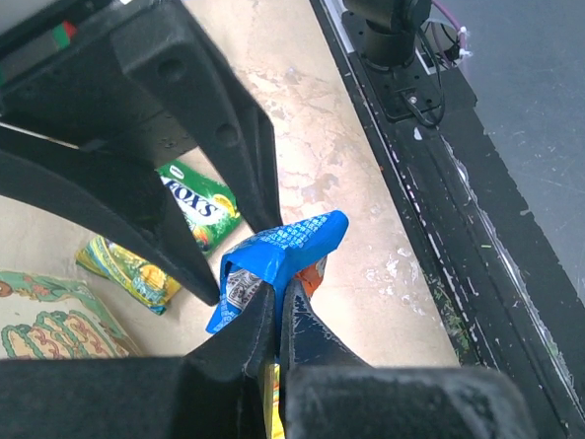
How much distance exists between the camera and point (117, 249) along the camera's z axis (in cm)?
41.9

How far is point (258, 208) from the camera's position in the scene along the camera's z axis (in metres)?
0.162

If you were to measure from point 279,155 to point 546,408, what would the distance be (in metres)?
0.379

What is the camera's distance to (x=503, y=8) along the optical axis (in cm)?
51.9

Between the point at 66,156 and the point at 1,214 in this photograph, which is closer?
the point at 66,156

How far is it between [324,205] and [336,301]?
0.112m

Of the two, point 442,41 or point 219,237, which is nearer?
point 219,237

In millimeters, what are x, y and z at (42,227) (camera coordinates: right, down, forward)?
(-312, 10, 485)

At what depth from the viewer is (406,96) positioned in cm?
47.5

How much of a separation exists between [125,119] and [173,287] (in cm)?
28.4

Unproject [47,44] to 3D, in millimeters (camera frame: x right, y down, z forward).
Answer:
(-70, -50, 111)

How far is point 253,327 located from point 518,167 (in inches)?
16.88

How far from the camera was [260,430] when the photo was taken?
0.074 metres

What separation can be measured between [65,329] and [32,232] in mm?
222

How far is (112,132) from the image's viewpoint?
155 mm

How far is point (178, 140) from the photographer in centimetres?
18.6

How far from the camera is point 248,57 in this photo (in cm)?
55.4

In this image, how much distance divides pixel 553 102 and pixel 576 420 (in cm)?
34.8

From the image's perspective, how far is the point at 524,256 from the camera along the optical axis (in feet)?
1.254

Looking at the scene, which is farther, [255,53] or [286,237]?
[255,53]

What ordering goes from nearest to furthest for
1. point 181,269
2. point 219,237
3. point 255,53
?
1. point 181,269
2. point 219,237
3. point 255,53

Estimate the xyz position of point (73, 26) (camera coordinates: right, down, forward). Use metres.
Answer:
(-0.064, -0.056, 0.113)

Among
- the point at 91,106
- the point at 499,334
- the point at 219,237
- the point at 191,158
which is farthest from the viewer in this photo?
the point at 191,158
